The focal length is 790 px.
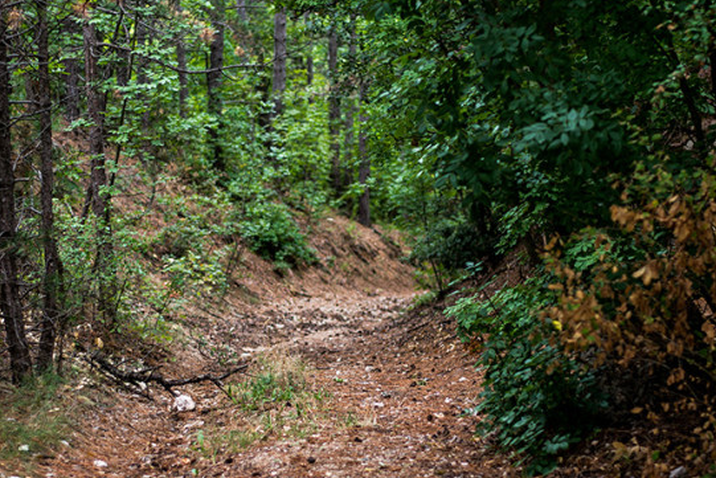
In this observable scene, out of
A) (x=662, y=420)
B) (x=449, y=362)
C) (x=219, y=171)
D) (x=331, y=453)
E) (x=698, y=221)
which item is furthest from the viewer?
(x=219, y=171)

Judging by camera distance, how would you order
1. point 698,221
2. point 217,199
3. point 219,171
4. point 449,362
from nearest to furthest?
point 698,221
point 449,362
point 217,199
point 219,171

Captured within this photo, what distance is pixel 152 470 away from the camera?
7.24 meters

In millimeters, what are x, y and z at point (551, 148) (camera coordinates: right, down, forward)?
(1228, -575, 5139)

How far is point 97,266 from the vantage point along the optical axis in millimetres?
9859

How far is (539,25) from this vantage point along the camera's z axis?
568 cm

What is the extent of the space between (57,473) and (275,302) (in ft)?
37.4

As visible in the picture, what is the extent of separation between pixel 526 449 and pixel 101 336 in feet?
20.5

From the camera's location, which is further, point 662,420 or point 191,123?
point 191,123

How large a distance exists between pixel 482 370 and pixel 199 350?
4.43 meters

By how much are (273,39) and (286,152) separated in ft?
24.1

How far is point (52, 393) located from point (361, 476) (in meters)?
3.74

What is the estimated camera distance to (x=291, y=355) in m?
11.9

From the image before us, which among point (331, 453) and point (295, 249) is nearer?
point (331, 453)

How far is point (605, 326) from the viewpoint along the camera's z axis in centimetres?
494

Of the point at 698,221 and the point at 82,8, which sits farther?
the point at 82,8

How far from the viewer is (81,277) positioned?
31.9 ft

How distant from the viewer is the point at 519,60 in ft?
17.7

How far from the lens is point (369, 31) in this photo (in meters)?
11.4

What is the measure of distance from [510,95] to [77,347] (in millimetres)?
6790

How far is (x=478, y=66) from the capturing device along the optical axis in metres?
5.59

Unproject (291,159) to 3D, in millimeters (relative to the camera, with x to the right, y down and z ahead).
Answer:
(-1810, -2151, 21358)

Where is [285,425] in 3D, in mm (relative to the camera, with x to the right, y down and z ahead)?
(-751, 1911, 8056)
